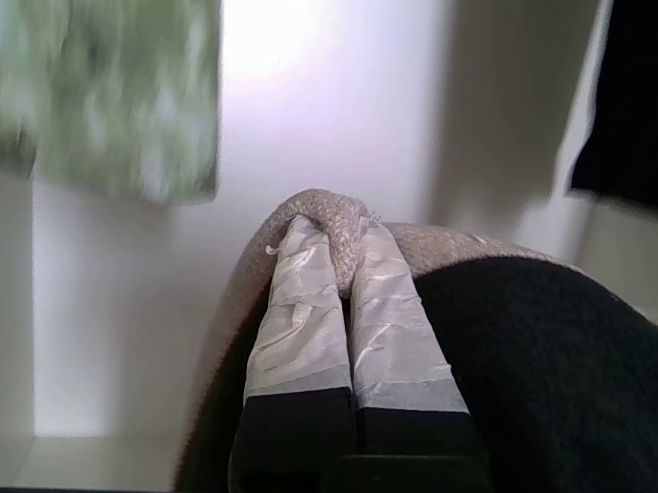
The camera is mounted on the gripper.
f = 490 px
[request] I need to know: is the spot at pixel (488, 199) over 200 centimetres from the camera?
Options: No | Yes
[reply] No
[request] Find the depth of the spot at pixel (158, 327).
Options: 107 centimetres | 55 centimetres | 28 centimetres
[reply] 55 centimetres
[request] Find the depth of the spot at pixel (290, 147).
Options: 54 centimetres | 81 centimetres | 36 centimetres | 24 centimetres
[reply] 54 centimetres
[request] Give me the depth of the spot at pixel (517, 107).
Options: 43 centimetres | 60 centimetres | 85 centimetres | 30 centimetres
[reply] 60 centimetres
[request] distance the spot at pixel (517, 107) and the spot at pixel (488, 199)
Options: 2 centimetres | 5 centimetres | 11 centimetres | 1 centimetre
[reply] 11 centimetres
